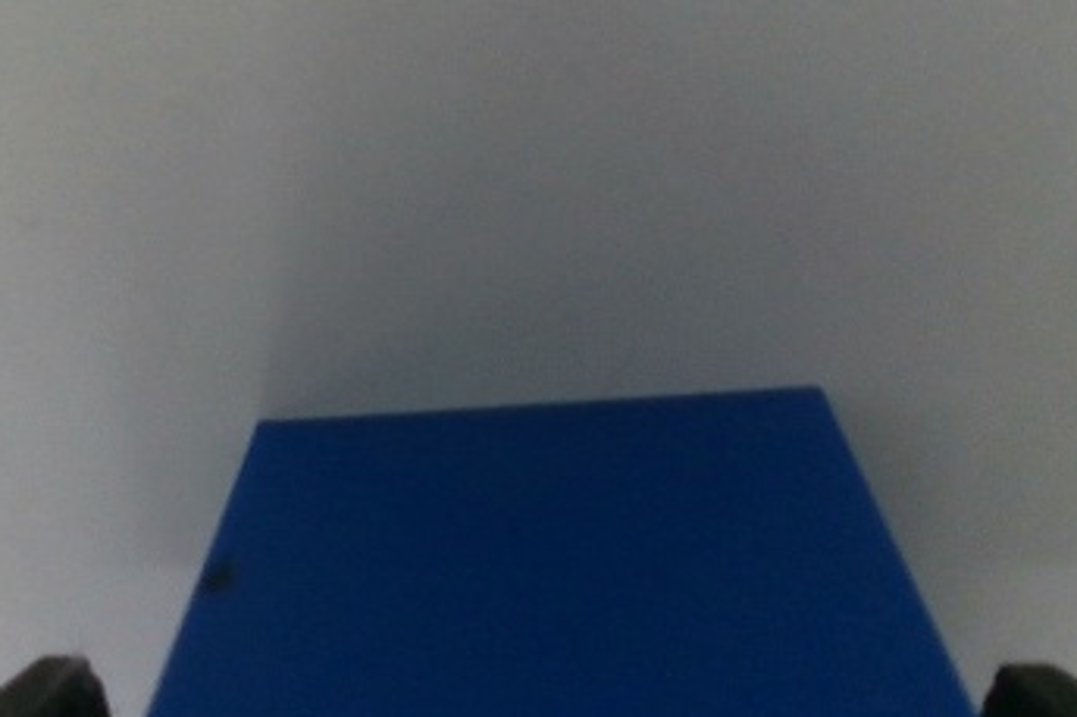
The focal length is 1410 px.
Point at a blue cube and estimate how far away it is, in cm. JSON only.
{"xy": [561, 715], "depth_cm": 8.8}
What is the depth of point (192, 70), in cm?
12.2
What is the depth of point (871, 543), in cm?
10.4
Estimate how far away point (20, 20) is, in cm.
12.1
